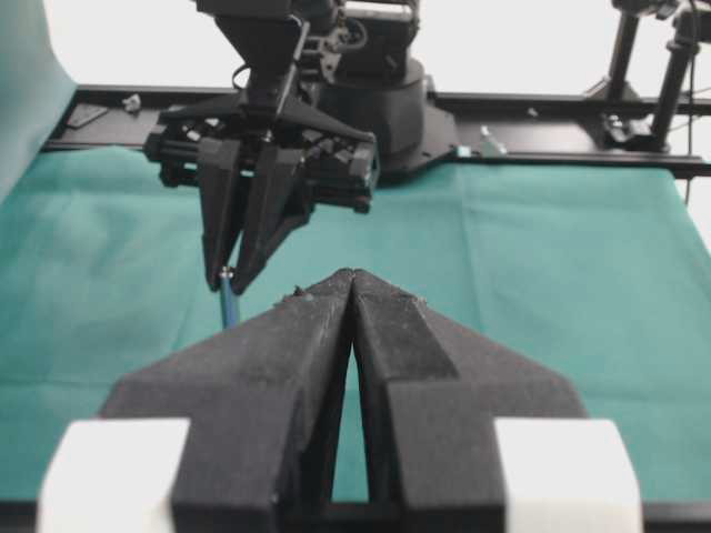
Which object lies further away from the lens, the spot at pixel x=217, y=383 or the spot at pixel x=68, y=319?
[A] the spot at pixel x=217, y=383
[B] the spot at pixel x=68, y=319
[B]
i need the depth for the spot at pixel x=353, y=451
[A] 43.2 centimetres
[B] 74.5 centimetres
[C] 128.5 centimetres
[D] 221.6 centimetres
[A]
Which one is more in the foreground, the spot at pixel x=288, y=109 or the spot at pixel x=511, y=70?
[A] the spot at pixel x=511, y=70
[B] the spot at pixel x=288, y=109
[B]
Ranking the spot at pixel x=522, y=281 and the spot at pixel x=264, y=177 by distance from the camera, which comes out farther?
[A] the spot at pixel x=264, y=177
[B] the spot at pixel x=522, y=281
[B]
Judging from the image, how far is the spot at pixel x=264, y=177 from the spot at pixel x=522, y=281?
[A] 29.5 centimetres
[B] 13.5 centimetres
[A]
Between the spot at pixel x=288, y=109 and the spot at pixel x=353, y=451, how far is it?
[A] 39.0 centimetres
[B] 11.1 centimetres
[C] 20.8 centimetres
[C]
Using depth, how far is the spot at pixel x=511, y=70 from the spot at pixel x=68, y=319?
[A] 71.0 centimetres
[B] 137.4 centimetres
[A]
